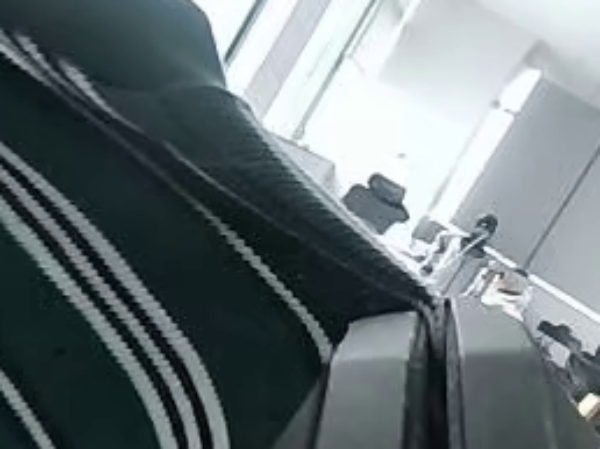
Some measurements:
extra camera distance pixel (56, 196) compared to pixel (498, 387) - 7 cm
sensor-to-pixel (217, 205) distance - 12 cm
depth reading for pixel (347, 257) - 11 cm
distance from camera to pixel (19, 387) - 15 cm
